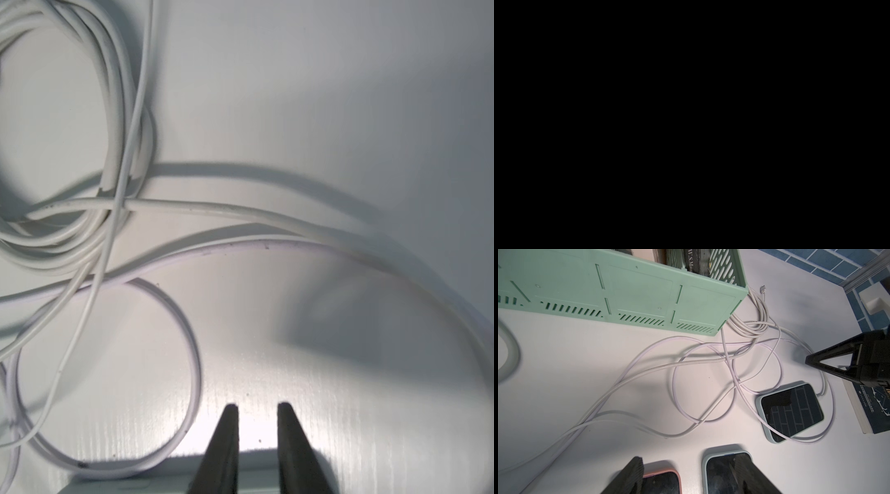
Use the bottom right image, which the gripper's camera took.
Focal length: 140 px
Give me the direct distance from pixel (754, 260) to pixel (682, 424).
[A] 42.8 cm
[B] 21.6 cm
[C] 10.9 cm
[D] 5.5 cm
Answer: A
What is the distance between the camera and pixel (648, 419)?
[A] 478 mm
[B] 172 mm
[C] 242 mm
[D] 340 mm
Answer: B
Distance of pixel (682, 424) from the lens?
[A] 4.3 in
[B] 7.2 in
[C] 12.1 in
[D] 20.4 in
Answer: B
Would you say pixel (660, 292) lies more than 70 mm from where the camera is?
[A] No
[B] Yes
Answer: B
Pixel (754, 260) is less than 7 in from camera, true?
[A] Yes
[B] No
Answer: B
